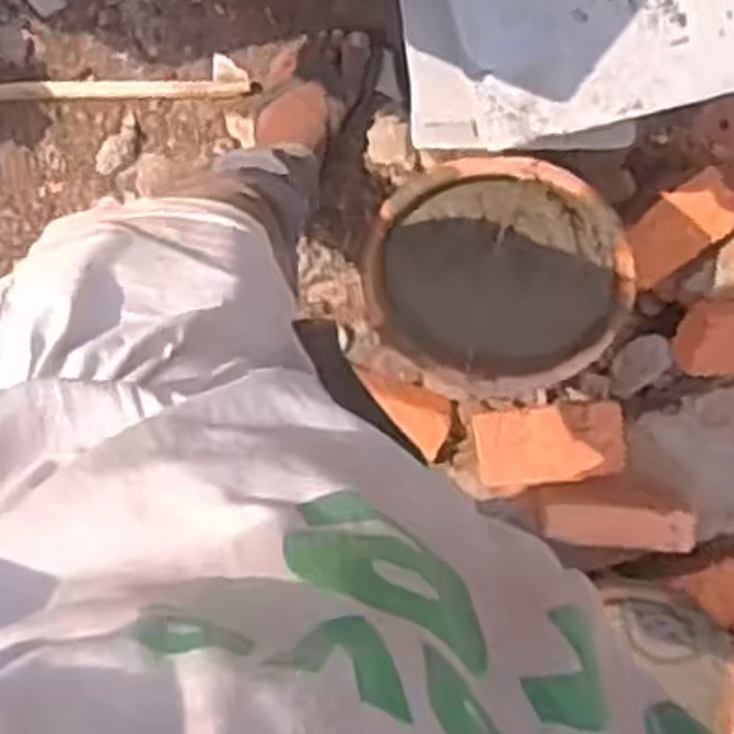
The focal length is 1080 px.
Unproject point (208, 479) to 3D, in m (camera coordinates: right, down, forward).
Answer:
(-0.045, 0.030, 0.307)

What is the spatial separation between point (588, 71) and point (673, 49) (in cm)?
5.8

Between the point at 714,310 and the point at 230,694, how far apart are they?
1.17 m

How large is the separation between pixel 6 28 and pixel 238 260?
838 mm

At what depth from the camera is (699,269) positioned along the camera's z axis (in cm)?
127.3

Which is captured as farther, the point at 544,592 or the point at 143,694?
the point at 544,592

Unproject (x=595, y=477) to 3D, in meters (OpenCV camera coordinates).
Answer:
(0.248, 0.114, 1.286)

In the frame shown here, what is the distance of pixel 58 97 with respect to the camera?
3.971ft

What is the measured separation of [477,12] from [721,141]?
64.7 centimetres

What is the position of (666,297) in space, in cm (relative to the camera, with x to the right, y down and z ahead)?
(33.4, -8.5, 128.9)

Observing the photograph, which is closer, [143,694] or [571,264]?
[143,694]

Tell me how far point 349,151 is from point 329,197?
5.9 centimetres

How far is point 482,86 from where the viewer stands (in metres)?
0.77

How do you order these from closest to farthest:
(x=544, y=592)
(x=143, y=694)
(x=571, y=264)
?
(x=143, y=694)
(x=544, y=592)
(x=571, y=264)

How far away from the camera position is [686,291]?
128.1 centimetres

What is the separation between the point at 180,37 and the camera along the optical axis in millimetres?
1184

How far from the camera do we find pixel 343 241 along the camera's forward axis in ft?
4.04

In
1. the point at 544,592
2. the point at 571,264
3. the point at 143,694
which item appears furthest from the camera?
the point at 571,264

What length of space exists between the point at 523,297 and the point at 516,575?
75.8 centimetres

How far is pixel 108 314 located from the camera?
46.0cm

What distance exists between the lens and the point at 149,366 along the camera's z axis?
43.7 centimetres

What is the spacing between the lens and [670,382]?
1.29 meters
